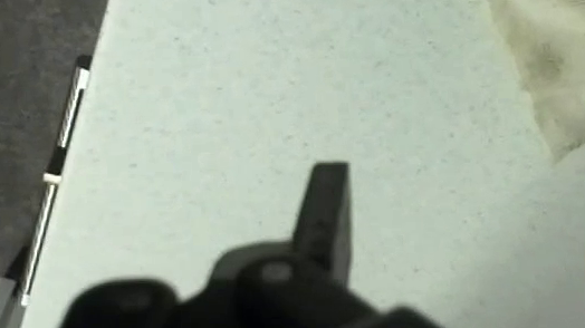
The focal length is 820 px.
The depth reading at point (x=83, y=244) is 57.5 cm.
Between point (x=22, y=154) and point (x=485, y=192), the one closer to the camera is point (x=485, y=192).
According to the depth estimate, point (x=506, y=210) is 50.3 cm from the camera.
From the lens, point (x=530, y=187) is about 48.6 cm away.
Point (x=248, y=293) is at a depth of 11.6 cm.
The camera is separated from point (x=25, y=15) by 159.7 cm.
